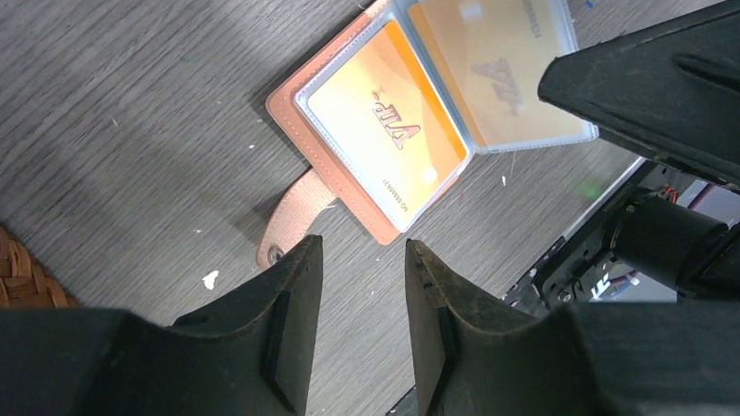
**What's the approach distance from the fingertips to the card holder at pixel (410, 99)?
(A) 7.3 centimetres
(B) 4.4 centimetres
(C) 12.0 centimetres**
A

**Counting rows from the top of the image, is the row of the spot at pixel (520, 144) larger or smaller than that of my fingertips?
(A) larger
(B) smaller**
B

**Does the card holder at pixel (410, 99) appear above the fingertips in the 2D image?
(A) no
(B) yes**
B

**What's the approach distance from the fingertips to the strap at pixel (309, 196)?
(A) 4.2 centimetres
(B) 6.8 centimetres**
A

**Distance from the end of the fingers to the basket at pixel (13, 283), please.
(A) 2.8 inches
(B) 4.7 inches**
B

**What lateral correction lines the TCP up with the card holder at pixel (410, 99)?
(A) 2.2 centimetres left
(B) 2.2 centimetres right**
B

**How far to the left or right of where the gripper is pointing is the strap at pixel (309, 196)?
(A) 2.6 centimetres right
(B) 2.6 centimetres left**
B

